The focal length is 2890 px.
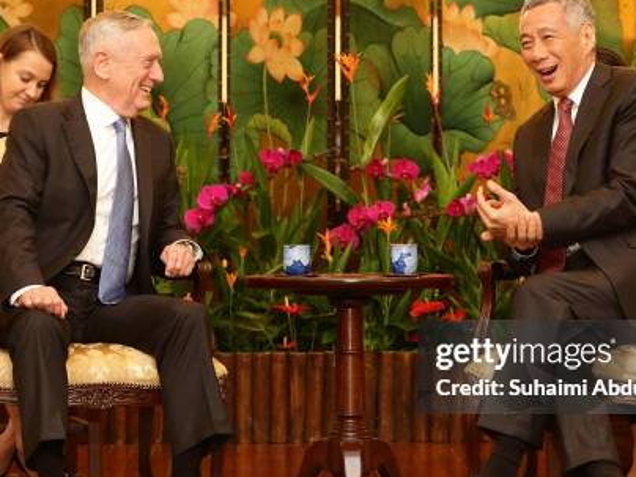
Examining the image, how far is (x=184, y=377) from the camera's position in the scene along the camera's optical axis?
7651 mm

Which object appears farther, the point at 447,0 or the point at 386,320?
the point at 447,0

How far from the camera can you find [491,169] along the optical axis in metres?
9.98

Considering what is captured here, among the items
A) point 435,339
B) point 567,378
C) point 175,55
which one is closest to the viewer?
point 567,378

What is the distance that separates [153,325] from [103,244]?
1.27 feet

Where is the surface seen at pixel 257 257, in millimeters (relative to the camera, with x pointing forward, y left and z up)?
(10450, 219, -68)

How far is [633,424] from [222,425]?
1.46m

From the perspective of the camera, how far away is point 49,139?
26.4 ft

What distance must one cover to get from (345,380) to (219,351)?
159 cm

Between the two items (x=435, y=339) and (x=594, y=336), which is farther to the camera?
(x=435, y=339)

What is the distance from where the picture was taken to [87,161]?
8041 millimetres

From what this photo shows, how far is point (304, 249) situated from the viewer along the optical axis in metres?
8.61

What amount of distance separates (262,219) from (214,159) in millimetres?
1476

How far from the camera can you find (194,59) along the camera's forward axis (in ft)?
39.3

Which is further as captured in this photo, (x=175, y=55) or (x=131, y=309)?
(x=175, y=55)

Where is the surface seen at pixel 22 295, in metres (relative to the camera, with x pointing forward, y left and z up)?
(7.53, 0.77, -0.15)

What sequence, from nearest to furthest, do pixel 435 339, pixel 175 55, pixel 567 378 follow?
pixel 567 378, pixel 435 339, pixel 175 55

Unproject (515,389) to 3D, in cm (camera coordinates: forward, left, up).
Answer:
(757, -52, -40)

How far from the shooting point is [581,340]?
25.3 feet

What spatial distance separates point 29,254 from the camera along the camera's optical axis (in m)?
7.71

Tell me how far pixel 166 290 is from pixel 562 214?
9.31ft

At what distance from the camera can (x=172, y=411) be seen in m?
7.64

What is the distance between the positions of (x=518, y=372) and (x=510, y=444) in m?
0.23
